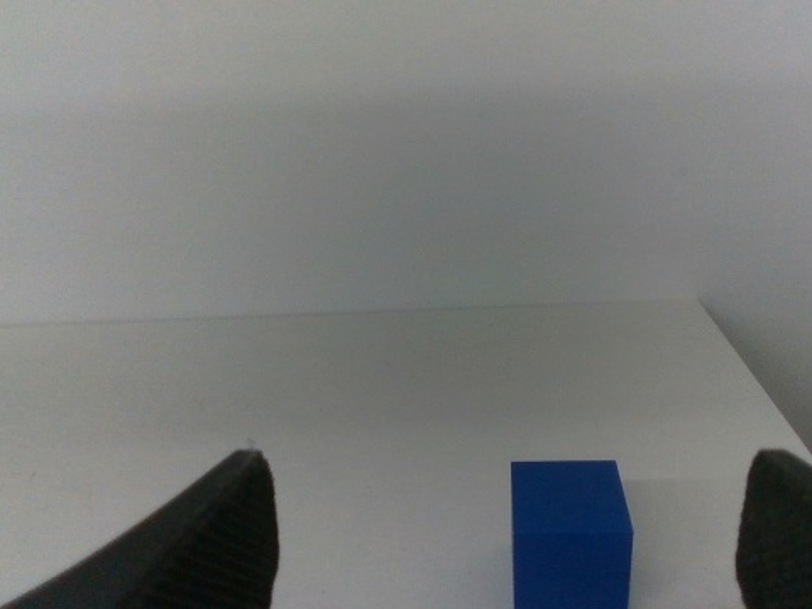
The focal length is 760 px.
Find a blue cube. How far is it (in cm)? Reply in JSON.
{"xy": [570, 532], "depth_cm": 31.5}
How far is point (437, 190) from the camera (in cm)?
62.3
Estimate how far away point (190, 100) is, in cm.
59.2
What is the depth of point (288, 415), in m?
0.51
